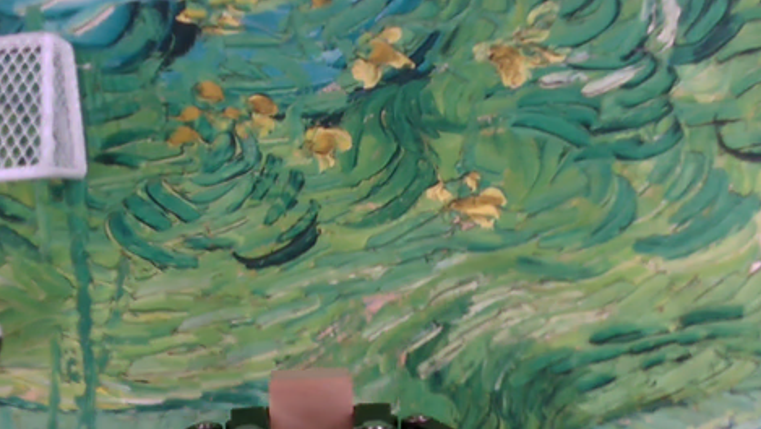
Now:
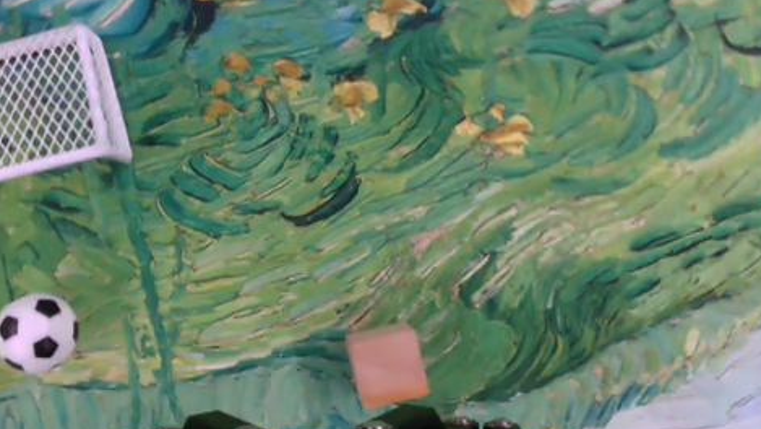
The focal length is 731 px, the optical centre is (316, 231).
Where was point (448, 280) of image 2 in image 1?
[396, 346]
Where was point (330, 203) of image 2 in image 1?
[285, 250]
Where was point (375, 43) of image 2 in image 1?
[357, 92]
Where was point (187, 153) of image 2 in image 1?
[144, 177]
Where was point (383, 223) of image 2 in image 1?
[337, 278]
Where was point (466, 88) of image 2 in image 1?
[443, 152]
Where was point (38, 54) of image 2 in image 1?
[3, 54]
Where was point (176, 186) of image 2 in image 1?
[128, 209]
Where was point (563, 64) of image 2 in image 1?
[547, 142]
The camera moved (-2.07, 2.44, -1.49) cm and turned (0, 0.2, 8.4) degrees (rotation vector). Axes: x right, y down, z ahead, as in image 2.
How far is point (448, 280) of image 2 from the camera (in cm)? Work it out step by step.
In image 1: (396, 346)
Lens distortion: small
Without the rotation = (396, 346) rotated by (0, -0.2, -8.4) degrees = (409, 333)
Parallax in y = 333 - 280 = 53 px
Pixels from centre = 333 - 231 = 102 px
Depth = (focal length * move down - pixels from centre * move ahead) / parallax = (731 * 2.44 - 102 * (-1.49)) / 53 = (1783.64 - (-151.98)) / 53 = 1935.62 / 53 = 36.5 cm
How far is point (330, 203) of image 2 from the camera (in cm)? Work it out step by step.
In image 1: (285, 250)
Lens distortion: small
Without the rotation = (285, 250) rotated by (0, -0.2, -8.4) degrees = (286, 255)
Parallax in y = 255 - 203 = 52 px
Pixels from centre = 255 - 231 = 24 px
Depth = (focal length * move down - pixels from centre * move ahead) / parallax = (731 * 2.44 - 24 * (-1.49)) / 52 = (1783.64 - (-35.76)) / 52 = 1819.4 / 52 = 35.0 cm
